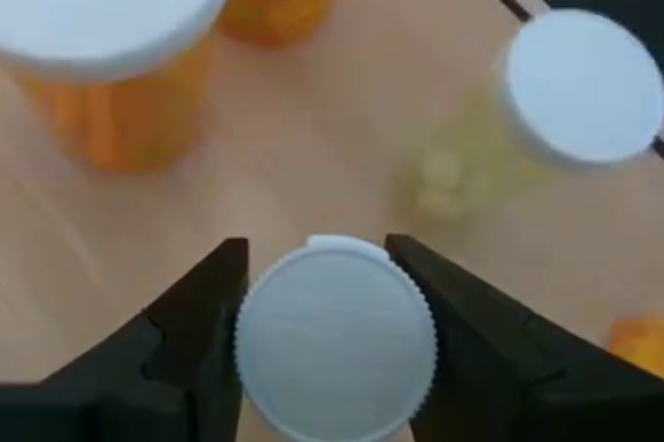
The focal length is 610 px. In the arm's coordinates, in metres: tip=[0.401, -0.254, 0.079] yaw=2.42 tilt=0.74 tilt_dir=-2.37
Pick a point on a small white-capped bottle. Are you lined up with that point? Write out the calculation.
Small white-capped bottle: pixel (336, 340)
Where the gripper would land if lowered straight down: (318, 262)
Offset right in the image ~ -0.001 m
Offset up in the image ~ -0.016 m
Image right, in the arm's axes = (cos(yaw), sin(yaw)) = (cos(2.42), sin(2.42)) = (-0.751, 0.661)
Image up, in the arm's axes = (-sin(yaw), cos(yaw)) = (-0.661, -0.751)
Move = offset right * image right + offset up * image up = -0.001 * (-0.751, 0.661) + (-0.016) * (-0.661, -0.751) = (0.011, 0.011) m
New position = tip + move = (0.401, -0.254) + (0.011, 0.011) = (0.412, -0.243) m
Distance to move = sqrt(0.011**2 + 0.011**2) = 0.016 m
Lined up (within 0.02 m)? 0.016 < 0.02, so yes
